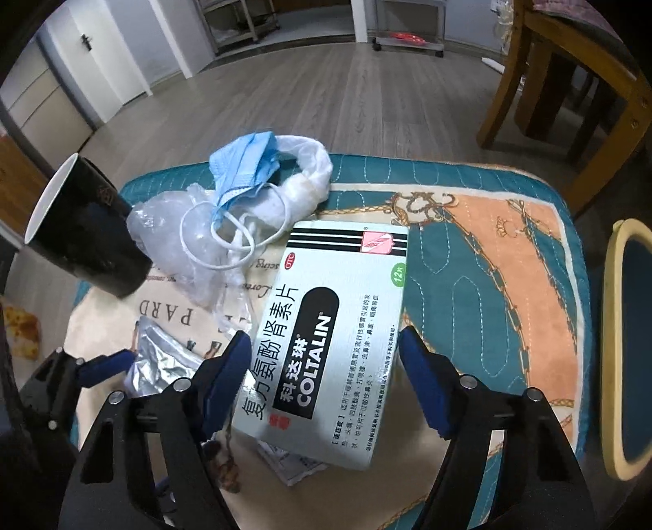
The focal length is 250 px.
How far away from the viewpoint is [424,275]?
0.482 ft

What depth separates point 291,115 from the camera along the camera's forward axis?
24.84 inches

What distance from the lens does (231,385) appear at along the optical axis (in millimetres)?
82

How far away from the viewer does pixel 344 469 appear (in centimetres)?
10.7

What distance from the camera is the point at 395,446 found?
0.110 m

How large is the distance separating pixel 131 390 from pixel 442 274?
0.239 meters

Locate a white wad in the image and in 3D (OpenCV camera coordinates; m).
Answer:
[303, 179], at (-0.015, -0.057, 0.152)

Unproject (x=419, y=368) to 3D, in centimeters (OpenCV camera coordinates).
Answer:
(3.6, 3.8, 8.6)

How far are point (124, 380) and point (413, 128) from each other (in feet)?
2.359

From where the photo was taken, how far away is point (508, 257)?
5.46 inches

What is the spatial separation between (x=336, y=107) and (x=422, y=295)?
68.0cm

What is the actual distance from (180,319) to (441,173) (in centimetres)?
22.6

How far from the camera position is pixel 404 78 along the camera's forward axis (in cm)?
67.7

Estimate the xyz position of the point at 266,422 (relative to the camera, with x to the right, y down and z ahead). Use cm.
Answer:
(-2.9, 7.4, 10.2)

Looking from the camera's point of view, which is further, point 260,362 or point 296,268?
point 296,268

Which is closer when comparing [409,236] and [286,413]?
[286,413]

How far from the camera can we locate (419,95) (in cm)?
61.3
